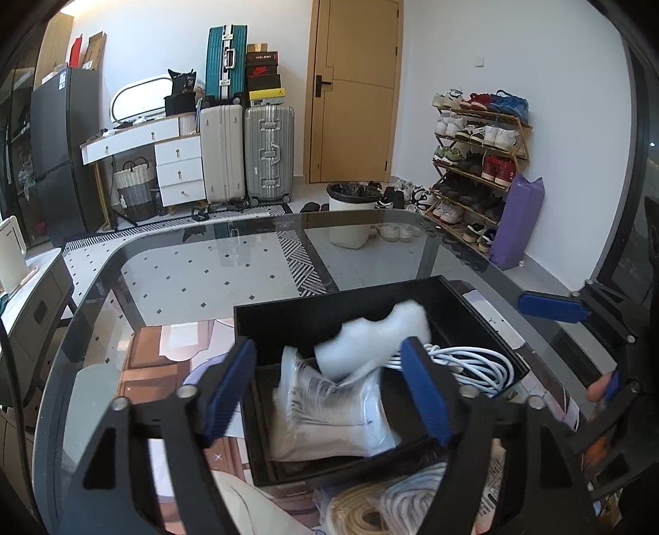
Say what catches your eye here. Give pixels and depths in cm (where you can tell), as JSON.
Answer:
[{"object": "black box", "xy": [287, 324], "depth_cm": 18.1}, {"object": "coiled white cable", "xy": [473, 366]}, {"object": "glass table", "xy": [206, 271]}, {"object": "coiled rope", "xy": [371, 505]}]

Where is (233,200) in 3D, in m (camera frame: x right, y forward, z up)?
(-0.691, 1.703, 0.534)

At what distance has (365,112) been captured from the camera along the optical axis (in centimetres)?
204.7

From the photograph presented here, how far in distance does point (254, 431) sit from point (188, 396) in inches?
2.23

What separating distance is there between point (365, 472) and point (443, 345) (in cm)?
13.7

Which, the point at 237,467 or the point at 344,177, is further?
the point at 344,177

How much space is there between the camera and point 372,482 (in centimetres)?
11.7

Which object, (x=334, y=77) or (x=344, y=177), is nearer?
(x=334, y=77)

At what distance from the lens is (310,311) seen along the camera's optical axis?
182 millimetres

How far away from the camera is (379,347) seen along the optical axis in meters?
0.181

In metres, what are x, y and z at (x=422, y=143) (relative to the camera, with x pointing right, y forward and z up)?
(0.848, 1.947, 1.176)

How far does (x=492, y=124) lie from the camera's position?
1070 millimetres

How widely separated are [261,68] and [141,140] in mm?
981

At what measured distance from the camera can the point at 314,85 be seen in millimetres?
1763

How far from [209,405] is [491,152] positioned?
1686mm

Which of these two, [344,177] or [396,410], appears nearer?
[396,410]

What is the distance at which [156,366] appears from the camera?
187 mm

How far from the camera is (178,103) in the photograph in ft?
3.898
